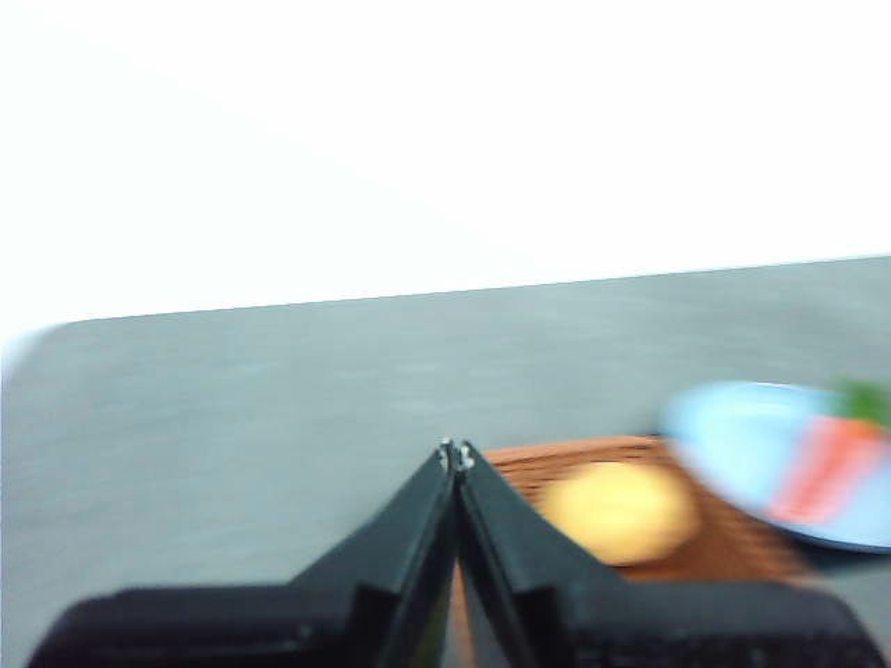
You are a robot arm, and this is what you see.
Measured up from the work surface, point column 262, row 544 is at 0 millimeters.
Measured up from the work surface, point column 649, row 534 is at 41 millimeters.
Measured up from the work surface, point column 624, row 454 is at 50 millimeters.
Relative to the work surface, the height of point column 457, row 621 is 48 millimeters.
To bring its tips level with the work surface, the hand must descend 257 millimeters.
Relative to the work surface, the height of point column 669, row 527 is 38 millimeters.
